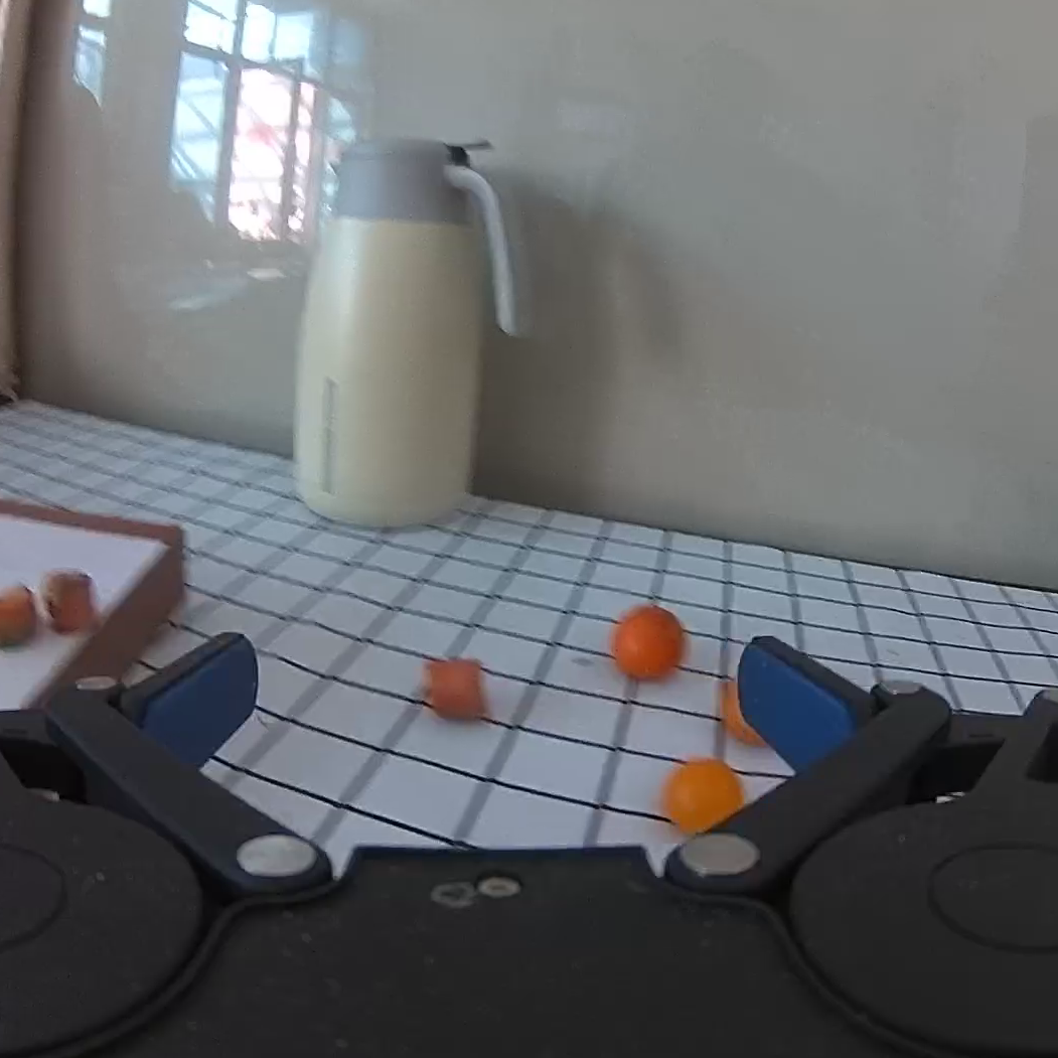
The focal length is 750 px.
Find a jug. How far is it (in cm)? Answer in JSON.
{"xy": [387, 383], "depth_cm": 50.6}
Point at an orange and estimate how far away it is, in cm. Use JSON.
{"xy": [700, 791], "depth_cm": 26.3}
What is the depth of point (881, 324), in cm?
53.0
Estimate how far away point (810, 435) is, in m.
0.567
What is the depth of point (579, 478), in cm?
63.2
